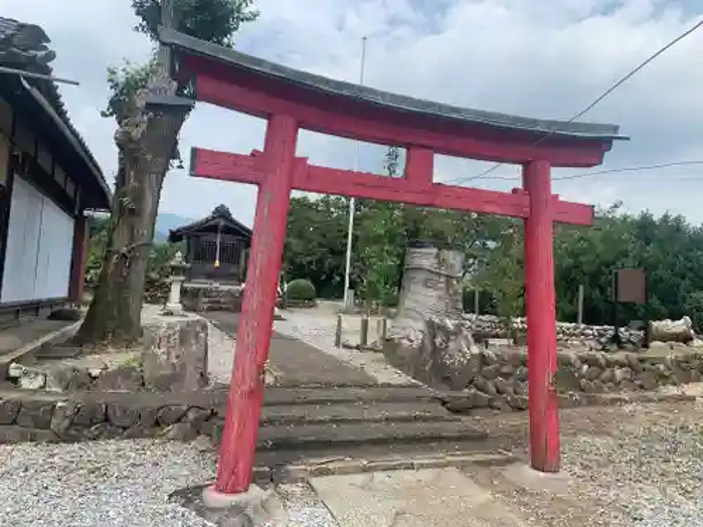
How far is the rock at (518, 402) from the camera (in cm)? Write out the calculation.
Edges: (507, 402), (528, 402)
Actual size ≈ 30.4 cm
Size in pixels = 528 − 507 = 21 px
Focal length ≈ 540 px
Distance from the camera = focal length × actual size ÷ size in pixels = 540 × 30.4 ÷ 21 = 781.7 cm
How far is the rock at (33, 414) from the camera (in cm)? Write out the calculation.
Edges: (17, 414), (52, 414)
Actual size ≈ 33.5 cm
Size in pixels = 52 − 17 = 35 px
Distance from the camera = focal length × actual size ÷ size in pixels = 540 × 33.5 ÷ 35 = 516.9 cm
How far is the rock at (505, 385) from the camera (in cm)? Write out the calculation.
Edges: (495, 386), (513, 386)
Actual size ≈ 26.4 cm
Size in pixels = 513 − 495 = 18 px
Distance from the camera = focal length × actual size ÷ size in pixels = 540 × 26.4 ÷ 18 = 792.0 cm
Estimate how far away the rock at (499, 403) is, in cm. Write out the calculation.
Edges: (488, 404), (509, 406)
Actual size ≈ 29.3 cm
Size in pixels = √((509 − 488)² + (406 − 404)²) = 21 px
Distance from the camera = focal length × actual size ÷ size in pixels = 540 × 29.3 ÷ 21 = 753.4 cm
